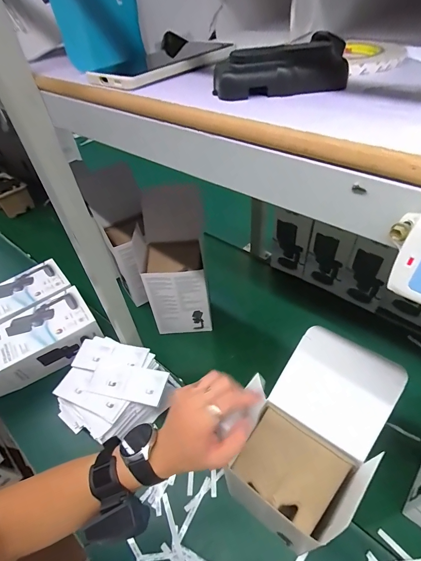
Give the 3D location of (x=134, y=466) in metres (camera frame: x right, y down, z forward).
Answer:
(-0.085, 0.209, 0.325)

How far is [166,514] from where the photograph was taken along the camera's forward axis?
539 mm

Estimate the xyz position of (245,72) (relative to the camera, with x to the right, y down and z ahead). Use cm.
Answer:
(2.8, -16.0, 25.5)

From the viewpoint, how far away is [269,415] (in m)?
0.448

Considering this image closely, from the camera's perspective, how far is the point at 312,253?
0.892 meters

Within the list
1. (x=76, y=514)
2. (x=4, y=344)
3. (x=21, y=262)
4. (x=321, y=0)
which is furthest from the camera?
(x=21, y=262)

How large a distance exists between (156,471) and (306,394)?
23.5 centimetres

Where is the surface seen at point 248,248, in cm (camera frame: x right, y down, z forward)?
(13.4, -10.8, 109.9)

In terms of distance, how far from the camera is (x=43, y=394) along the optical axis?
782 mm

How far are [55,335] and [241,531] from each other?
578mm

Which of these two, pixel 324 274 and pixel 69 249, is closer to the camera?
pixel 324 274

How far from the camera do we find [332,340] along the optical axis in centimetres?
44.2

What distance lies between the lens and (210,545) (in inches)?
19.84

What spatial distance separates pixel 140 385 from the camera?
63.5 centimetres

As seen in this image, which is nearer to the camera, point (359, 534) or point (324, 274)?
point (359, 534)

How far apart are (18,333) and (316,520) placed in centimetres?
74.2

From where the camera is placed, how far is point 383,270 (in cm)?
77.0

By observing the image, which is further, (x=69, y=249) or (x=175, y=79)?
(x=69, y=249)

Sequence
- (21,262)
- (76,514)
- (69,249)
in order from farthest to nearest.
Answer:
(69,249), (21,262), (76,514)

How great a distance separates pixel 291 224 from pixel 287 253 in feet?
0.375

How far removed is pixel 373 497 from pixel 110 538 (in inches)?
20.19

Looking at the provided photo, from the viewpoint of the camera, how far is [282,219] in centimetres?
88.6

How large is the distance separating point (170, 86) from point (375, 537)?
739 mm
